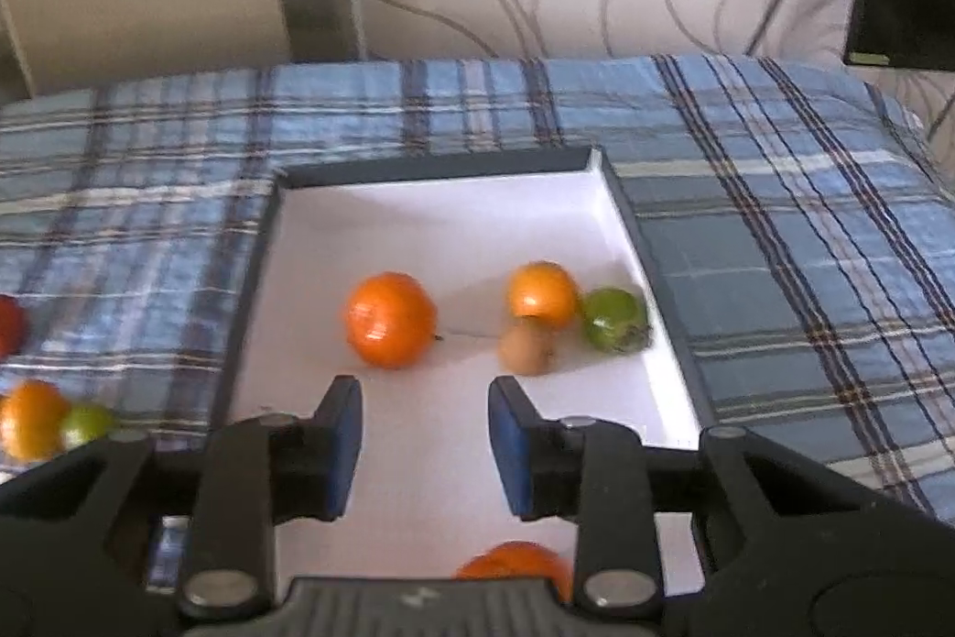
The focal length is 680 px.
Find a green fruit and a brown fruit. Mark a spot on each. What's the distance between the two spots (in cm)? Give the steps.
Green fruit: pixel (618, 326), depth ≈ 26.9 cm
Brown fruit: pixel (526, 347), depth ≈ 26.3 cm
Gap in the image plane ≈ 4.0 cm
Depth gap = 26.9 - 26.3 = 0.6 cm
Distance = √(gap in the image plane² + depth gap²) = √(4.0² + 0.6²) = 4.0 cm
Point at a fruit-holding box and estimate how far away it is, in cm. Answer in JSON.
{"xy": [455, 223], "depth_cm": 35.4}
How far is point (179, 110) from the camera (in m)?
0.462
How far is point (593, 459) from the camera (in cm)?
8.3
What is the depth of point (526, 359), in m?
0.263
